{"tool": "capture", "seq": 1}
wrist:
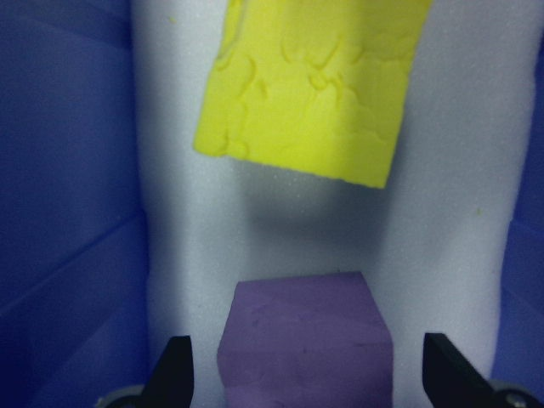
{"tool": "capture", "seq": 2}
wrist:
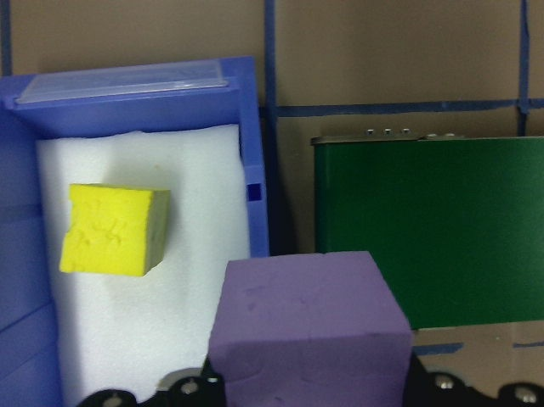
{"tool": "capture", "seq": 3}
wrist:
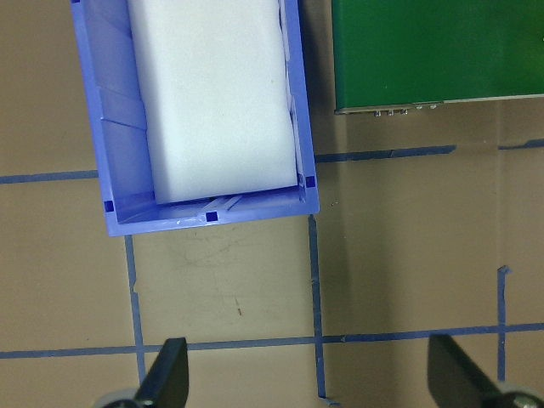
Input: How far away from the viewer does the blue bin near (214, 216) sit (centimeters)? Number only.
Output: 37
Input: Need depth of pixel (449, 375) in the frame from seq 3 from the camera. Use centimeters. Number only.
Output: 12
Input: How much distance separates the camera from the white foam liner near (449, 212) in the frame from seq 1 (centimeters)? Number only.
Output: 18
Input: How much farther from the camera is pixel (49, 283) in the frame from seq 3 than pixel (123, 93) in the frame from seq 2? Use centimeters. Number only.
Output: 26
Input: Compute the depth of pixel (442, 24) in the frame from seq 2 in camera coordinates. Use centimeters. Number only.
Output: 37
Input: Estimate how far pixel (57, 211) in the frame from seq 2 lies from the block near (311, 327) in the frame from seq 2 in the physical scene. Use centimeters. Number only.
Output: 30
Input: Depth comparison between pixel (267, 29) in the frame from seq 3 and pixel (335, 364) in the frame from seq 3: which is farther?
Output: pixel (335, 364) in the frame from seq 3
